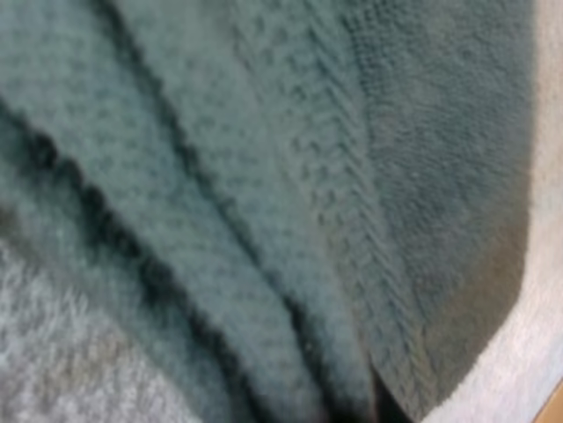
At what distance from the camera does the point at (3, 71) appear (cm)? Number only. 7
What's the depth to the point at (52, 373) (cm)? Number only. 10
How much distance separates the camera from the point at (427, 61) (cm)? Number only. 13
